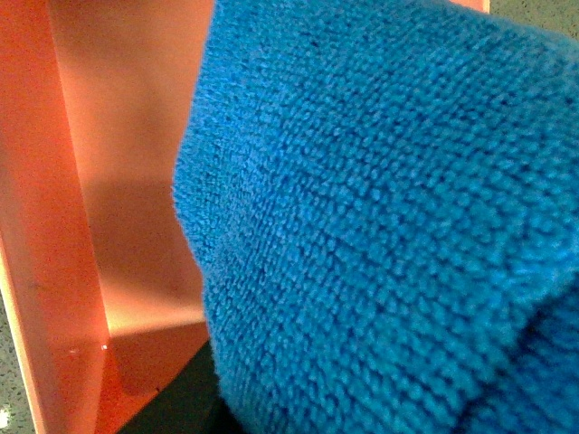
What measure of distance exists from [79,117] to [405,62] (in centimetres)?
23.4

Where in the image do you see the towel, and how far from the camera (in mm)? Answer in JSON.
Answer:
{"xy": [380, 227], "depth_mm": 62}

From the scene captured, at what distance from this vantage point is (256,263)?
7.0cm

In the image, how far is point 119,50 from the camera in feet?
0.781

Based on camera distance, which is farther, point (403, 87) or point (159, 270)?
point (159, 270)

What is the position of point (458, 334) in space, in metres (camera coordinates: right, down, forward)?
(0.025, 0.016, 0.052)

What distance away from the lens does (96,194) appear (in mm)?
244

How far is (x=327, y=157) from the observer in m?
0.068

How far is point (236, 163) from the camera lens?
84 millimetres

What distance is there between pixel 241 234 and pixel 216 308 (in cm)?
1.6

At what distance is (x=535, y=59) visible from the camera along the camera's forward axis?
0.063 m

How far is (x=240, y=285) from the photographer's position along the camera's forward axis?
0.234 feet

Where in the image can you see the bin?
(54,227)

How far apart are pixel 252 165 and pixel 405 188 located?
0.110 feet

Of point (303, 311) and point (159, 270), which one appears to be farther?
point (159, 270)

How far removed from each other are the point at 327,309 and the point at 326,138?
0.032m

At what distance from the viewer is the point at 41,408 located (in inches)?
6.02

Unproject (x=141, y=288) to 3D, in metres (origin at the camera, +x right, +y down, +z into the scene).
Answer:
(-0.108, 0.049, 0.261)

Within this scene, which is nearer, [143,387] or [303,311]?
[303,311]
